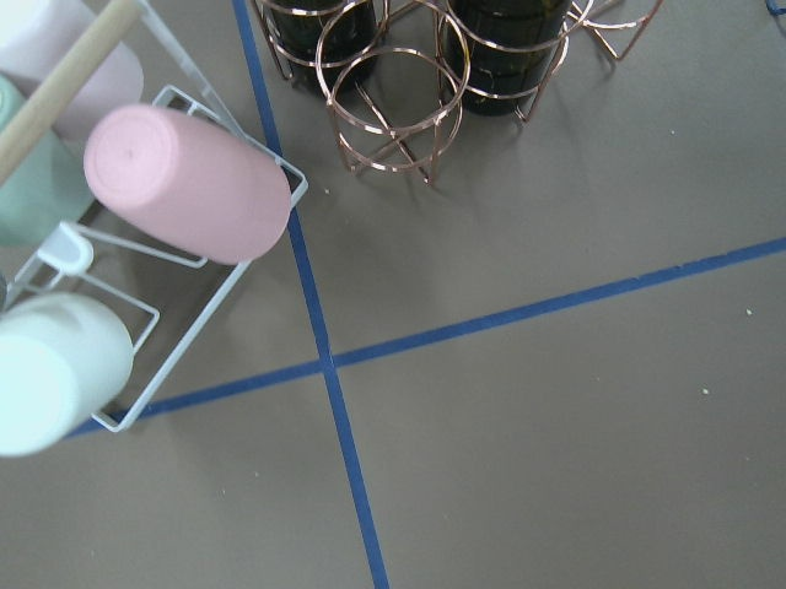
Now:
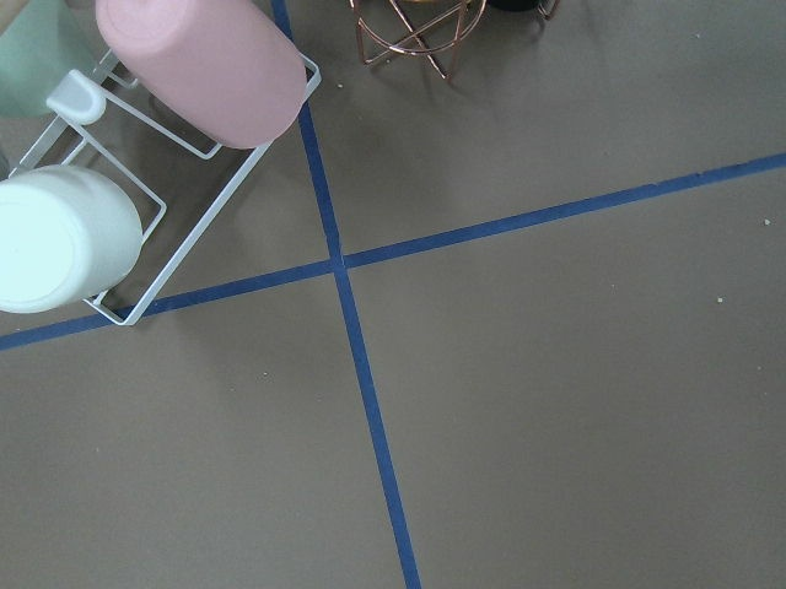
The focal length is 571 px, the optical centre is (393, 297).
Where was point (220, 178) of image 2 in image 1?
[210, 284]
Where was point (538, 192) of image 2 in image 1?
[521, 288]
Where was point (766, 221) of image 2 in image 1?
[748, 311]
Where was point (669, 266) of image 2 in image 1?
[653, 359]
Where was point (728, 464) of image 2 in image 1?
[721, 558]
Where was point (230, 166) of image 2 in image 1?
[220, 272]
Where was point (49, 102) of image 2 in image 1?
[40, 253]
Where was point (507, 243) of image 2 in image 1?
[492, 340]
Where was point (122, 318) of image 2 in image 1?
[116, 422]
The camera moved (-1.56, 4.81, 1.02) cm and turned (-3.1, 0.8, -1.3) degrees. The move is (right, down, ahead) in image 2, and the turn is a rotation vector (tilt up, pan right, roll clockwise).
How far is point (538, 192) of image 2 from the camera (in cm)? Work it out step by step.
Match in image 1: (521, 288)
Lens distortion: small
Without the rotation = (521, 288) rotated by (3.1, -0.8, 1.3) degrees = (513, 260)
Parallax in y = 260 − 192 = 68 px
Pixels from centre = 260 − 297 = -37 px
Depth = (focal length × move down − pixels from centre × move ahead) ÷ parallax = (571 × 4.81 − (-37) × 1.02) ÷ 68 = (2746.51 − (-37.74)) ÷ 68 = 2784.25 ÷ 68 = 40.9 cm
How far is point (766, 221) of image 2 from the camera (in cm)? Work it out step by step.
Match in image 1: (748, 311)
Lens distortion: small
Without the rotation = (748, 311) rotated by (3.1, -0.8, 1.3) degrees = (737, 288)
Parallax in y = 288 − 221 = 67 px
Pixels from centre = 288 − 297 = -9 px
Depth = (focal length × move down − pixels from centre × move ahead) ÷ parallax = (571 × 4.81 − (-9) × 1.02) ÷ 67 = (2746.51 − (-9.18)) ÷ 67 = 2755.69 ÷ 67 = 41.1 cm
